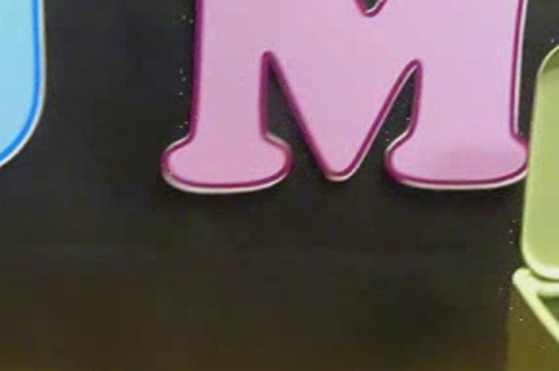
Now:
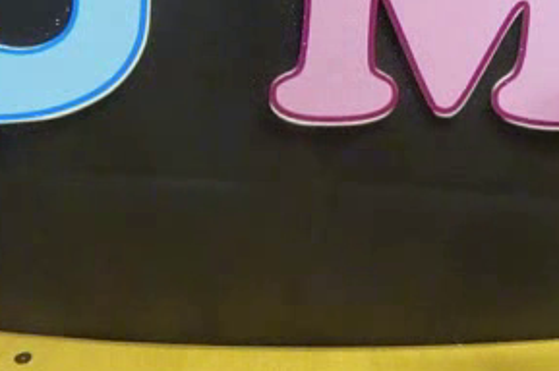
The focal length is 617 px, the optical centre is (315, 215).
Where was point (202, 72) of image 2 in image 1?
[97, 139]
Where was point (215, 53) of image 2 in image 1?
[110, 119]
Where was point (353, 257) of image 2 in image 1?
[253, 317]
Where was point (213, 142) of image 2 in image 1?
[111, 208]
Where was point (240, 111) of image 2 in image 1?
[137, 177]
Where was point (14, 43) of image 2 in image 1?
out of view
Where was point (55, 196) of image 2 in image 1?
out of view
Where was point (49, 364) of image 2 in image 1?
out of view
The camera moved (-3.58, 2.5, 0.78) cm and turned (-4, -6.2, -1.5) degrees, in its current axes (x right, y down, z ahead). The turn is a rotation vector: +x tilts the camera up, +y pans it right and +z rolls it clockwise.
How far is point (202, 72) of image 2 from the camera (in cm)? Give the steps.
Match in image 1: (97, 139)
Lens distortion: too large to triangulate
Depth by eye: about 52.5 cm
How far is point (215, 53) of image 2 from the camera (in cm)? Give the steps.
Match in image 1: (110, 119)
Lens distortion: too large to triangulate
Depth by eye: about 51.8 cm
